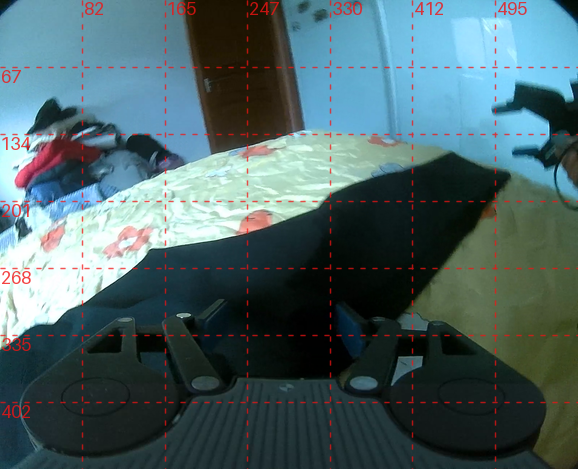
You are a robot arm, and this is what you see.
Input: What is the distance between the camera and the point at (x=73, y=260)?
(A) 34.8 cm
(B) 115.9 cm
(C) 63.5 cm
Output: A
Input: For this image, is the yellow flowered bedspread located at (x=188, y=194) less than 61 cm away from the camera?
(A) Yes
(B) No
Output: A
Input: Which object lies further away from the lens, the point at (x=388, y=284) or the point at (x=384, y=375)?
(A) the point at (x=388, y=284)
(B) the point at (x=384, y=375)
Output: A
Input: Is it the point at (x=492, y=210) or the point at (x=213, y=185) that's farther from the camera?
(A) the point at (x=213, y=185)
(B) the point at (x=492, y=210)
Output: A
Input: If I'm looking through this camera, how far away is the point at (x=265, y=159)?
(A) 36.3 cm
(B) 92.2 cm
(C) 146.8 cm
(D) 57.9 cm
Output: D
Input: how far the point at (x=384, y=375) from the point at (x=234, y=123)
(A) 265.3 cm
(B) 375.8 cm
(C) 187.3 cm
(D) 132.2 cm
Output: A
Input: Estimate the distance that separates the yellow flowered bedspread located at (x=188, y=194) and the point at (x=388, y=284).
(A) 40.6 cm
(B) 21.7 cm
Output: A
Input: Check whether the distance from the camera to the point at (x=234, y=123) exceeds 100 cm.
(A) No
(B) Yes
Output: B
